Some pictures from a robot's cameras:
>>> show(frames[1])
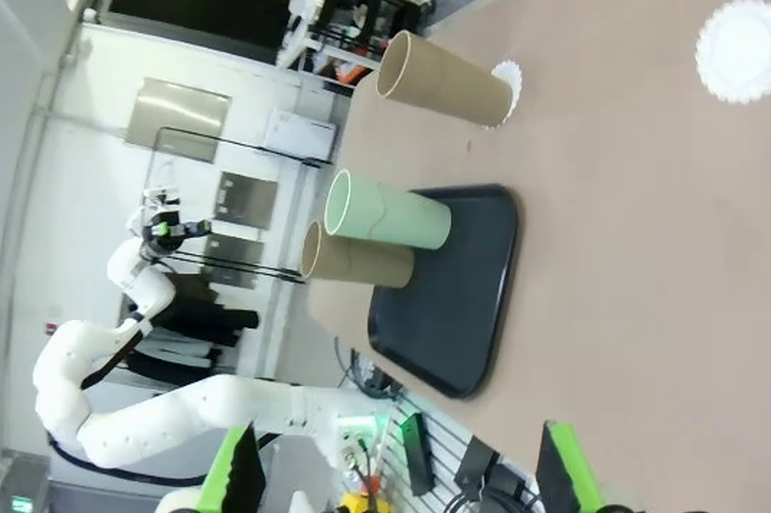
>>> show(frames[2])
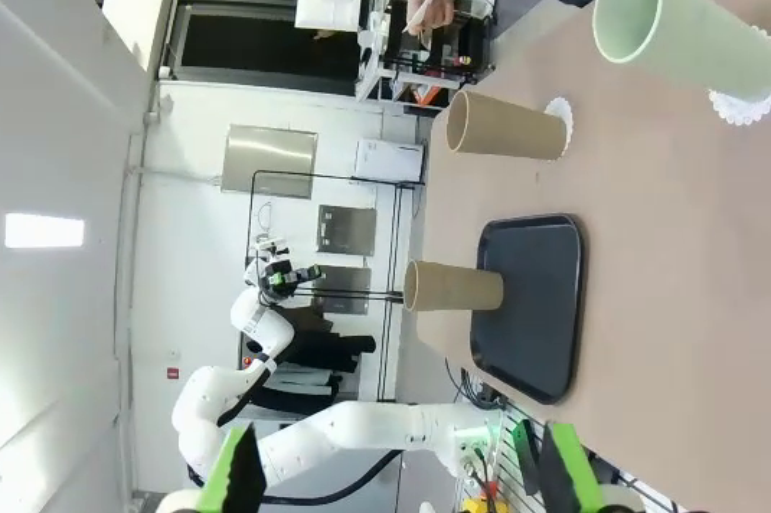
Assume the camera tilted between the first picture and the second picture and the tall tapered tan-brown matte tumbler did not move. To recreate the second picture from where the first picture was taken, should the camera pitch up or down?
up
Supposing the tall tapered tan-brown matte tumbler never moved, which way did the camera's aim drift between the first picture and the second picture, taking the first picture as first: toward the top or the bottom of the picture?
the top
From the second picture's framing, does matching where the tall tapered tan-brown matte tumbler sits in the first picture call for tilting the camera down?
yes
